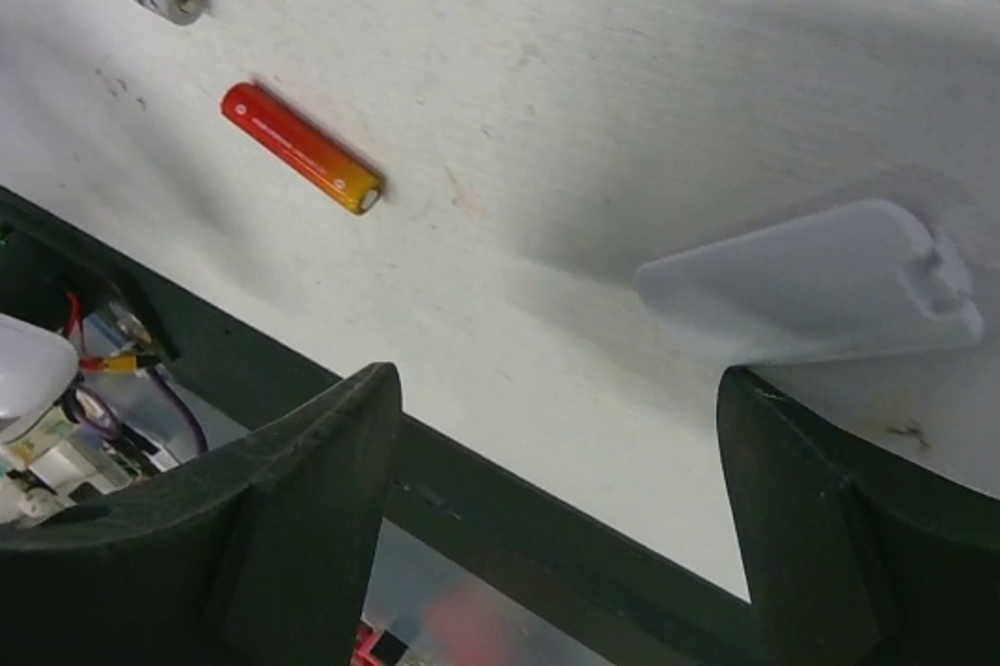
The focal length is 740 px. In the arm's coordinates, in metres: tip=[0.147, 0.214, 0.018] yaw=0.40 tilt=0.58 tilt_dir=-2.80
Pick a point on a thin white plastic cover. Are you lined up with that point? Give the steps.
Thin white plastic cover: at (851, 280)
Going straight down, the gripper lands at: (608, 318)
Gap right in the picture ≈ 0.044 m
Gap up in the picture ≈ 0.039 m
Picture right, in the arm's axes = (cos(yaw), sin(yaw)) = (cos(0.40), sin(0.40)) = (0.921, 0.389)
Picture up, in the arm's axes = (-sin(yaw), cos(yaw)) = (-0.389, 0.921)
Move = gap right * picture right + gap up * picture up = 0.044 * (0.921, 0.389) + 0.039 * (-0.389, 0.921) = (0.025, 0.053) m
New position = tip + move = (0.147, 0.214) + (0.025, 0.053) = (0.172, 0.267) m
Length of the move = sqrt(0.025^2 + 0.053^2) = 0.059 m
Lined up (within 0.02 m)? 0.059 >= 0.02, so no
